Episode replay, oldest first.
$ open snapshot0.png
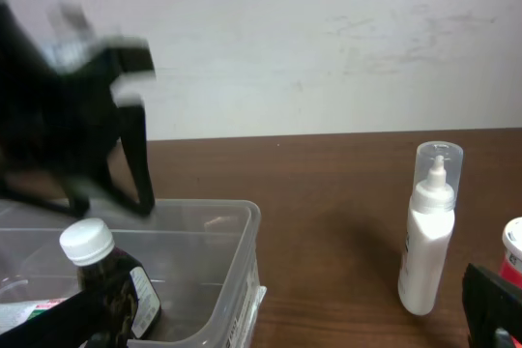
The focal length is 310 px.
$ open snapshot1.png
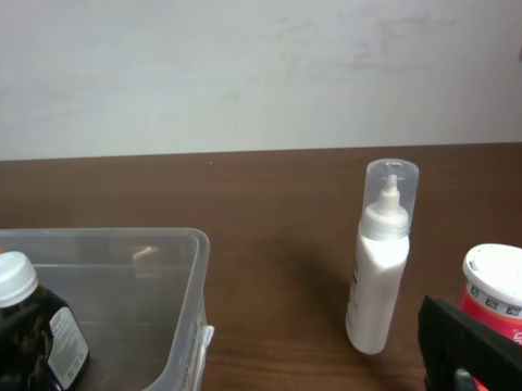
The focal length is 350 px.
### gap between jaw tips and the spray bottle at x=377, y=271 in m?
Approx. 0.16 metres

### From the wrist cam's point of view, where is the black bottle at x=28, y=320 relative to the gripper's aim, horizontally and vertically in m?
Left by 0.04 metres, then up by 0.01 metres

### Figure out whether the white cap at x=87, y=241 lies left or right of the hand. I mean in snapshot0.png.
Left

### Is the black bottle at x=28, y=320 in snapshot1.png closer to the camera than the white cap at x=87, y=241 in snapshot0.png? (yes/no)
Yes

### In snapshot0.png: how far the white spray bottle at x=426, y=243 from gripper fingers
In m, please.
Approx. 0.16 metres

